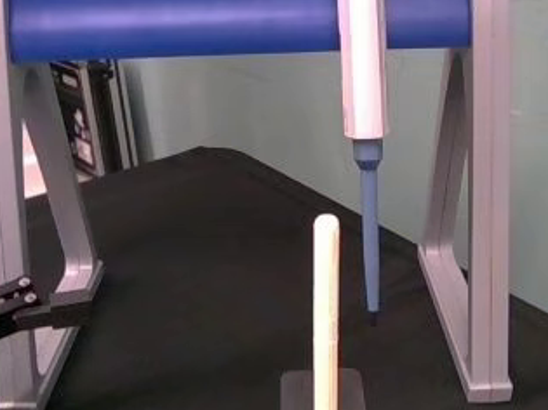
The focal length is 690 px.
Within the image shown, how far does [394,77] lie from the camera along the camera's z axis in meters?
0.92

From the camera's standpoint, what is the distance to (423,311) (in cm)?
50.2

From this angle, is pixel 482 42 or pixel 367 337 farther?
pixel 367 337

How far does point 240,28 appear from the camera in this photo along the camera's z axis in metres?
0.37

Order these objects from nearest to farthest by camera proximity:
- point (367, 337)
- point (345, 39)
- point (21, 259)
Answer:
point (345, 39) < point (21, 259) < point (367, 337)

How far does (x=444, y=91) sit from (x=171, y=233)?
0.945 ft

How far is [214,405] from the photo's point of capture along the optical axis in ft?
1.41

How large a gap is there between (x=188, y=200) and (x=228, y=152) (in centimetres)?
12.2

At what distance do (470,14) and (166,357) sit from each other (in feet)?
0.97

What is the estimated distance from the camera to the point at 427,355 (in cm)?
46.0

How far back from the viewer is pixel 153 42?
14.79 inches

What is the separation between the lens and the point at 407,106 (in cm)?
91.9

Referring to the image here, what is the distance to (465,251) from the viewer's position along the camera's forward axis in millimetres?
923

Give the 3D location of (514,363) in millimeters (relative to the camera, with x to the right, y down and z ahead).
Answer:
(155, 102, 449)

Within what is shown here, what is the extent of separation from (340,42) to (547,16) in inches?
17.07

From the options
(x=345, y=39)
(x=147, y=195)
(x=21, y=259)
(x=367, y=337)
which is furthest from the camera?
(x=147, y=195)

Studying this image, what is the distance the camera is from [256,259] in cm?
57.7

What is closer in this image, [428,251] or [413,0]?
[413,0]

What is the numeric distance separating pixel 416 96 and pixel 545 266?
0.27 metres

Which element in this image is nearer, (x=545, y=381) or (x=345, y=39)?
(x=345, y=39)

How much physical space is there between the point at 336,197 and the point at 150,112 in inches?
27.44

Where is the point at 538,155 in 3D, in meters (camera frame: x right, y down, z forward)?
(0.303, -0.057, 0.779)

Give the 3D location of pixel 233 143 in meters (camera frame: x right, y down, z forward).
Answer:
(-0.079, -0.125, 1.361)
